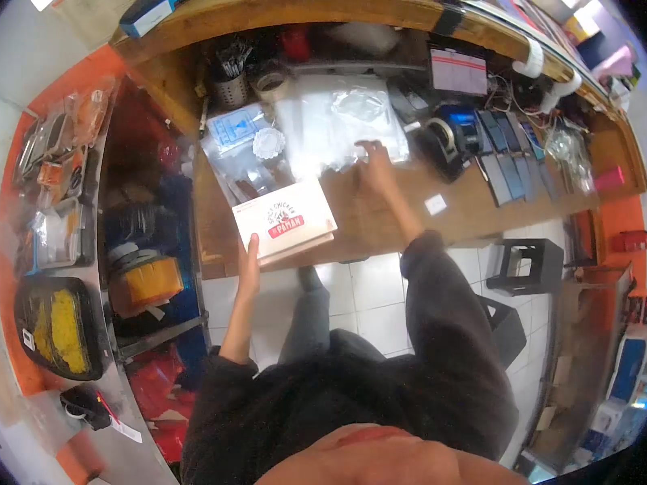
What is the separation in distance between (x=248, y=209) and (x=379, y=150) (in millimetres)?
302

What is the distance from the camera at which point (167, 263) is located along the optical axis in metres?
1.118

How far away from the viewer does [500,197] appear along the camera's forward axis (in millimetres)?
632

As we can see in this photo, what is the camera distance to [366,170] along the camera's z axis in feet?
1.677

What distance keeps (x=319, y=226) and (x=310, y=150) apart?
0.227 metres

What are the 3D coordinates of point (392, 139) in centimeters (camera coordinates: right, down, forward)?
(17.9, -26.1, 58.2)

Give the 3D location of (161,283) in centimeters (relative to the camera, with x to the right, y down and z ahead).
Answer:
(-84.3, 22.0, 109.1)

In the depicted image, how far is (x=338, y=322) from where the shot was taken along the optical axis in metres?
1.366

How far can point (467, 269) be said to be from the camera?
1507mm

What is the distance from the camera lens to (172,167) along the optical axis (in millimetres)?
1187

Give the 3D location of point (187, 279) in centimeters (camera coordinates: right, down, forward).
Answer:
(-74.9, 20.9, 122.2)

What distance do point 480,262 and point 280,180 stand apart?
1.521 metres

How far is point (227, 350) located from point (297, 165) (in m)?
0.438

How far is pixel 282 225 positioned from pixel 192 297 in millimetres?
1084

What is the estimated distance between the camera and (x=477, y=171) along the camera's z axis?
639mm

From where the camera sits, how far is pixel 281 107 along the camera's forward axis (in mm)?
590

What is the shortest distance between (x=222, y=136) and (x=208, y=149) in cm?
5.3

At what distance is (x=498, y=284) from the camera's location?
1.392m
